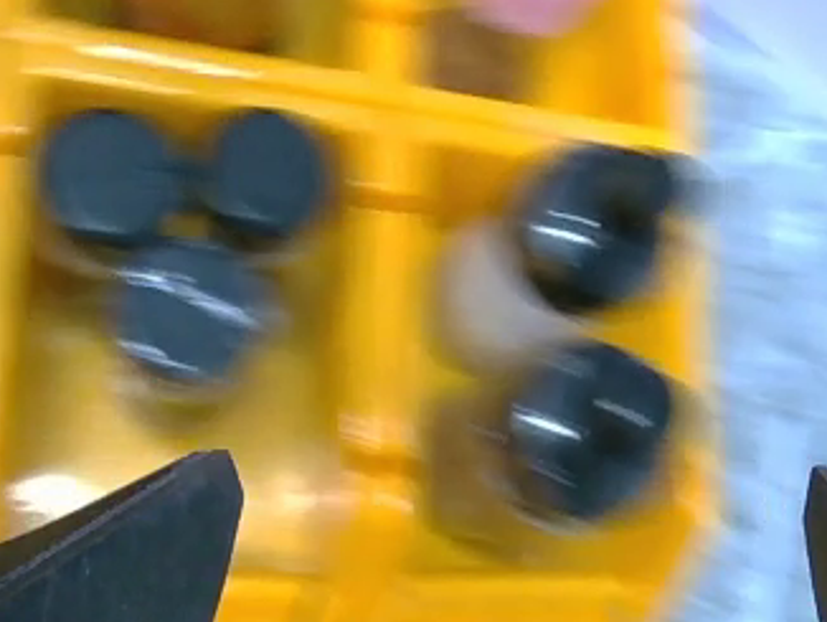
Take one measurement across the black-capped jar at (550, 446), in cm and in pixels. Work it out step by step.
Actual size ≈ 5.4 cm
Opposite edges: (516, 373), (589, 529)
Apparent size = √((589 − 516)² + (529 − 373)²) = 172 px
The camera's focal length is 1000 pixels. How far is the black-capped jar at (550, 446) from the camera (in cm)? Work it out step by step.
Depth = focal length × actual size / apparent size = 1000 × 5.4 / 172 = 31.4 cm
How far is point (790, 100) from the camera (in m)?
0.520
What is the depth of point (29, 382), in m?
0.342
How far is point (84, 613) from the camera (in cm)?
10.3
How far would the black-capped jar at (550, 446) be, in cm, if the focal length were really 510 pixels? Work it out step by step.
Depth = focal length × actual size / apparent size = 510 × 5.4 / 172 = 16.0 cm
